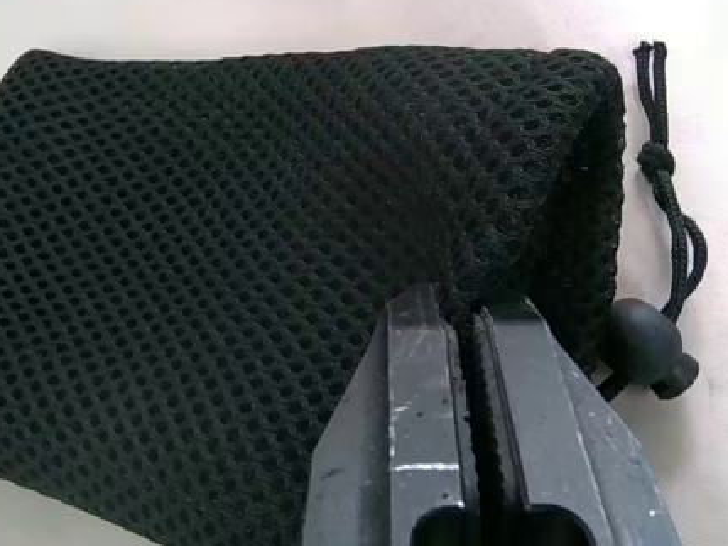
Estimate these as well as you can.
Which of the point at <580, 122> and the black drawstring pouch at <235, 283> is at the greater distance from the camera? the black drawstring pouch at <235, 283>
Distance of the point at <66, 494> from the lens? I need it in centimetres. roughly 10.8 centimetres
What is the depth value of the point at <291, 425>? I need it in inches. roughly 3.8 inches
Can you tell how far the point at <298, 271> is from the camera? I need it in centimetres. roughly 11.0 centimetres
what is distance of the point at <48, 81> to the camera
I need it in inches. roughly 5.7 inches
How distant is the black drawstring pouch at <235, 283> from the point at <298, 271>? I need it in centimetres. roughly 1.1 centimetres
